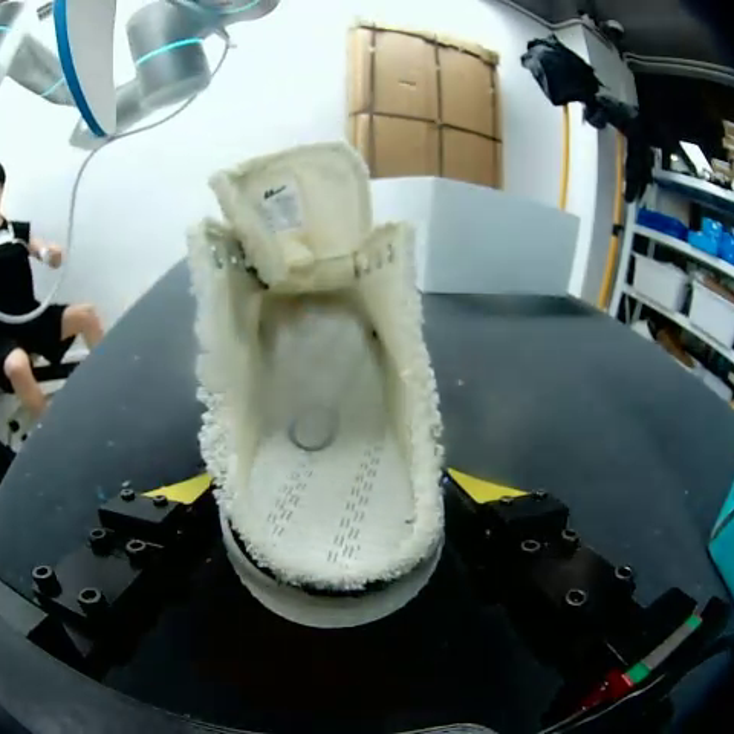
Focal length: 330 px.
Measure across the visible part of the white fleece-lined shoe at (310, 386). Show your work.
Actual size ≈ 7.9 cm
Opposite edges: (199, 393), (434, 379)
Apparent size = sqrt((434 - 199)^2 + (393 - 379)^2) = 235 px
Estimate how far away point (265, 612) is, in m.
0.081
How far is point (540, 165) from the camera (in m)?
1.355
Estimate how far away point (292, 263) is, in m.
0.157
